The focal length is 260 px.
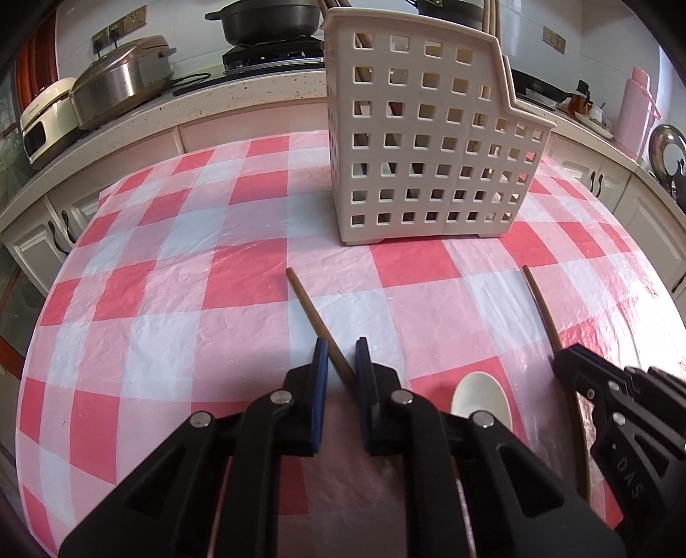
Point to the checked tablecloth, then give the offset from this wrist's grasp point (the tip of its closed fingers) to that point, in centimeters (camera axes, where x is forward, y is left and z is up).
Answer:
(241, 274), offset (3.5, 6.6, 4.0)

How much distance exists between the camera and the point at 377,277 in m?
0.163

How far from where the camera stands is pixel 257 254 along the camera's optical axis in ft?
0.581

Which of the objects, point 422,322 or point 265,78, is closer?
point 422,322

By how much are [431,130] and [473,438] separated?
0.139 m

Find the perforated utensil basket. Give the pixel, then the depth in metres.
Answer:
(428, 141), 0.124 metres

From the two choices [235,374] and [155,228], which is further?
[155,228]

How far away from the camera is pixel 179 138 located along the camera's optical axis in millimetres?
302

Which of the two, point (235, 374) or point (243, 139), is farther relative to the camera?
point (243, 139)

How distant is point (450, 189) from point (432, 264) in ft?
0.169

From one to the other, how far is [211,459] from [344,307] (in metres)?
0.107

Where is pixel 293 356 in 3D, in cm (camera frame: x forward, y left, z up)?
(12.9, 2.5, -3.8)

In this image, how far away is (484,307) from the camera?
0.147m

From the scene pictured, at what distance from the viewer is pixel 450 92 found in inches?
3.94

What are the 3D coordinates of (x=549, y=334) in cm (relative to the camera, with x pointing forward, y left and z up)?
(13.1, -13.5, -3.4)

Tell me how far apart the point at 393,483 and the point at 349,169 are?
0.511ft

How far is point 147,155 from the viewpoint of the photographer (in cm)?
30.1

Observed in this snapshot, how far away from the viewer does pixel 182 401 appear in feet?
0.361

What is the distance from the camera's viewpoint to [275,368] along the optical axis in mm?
125
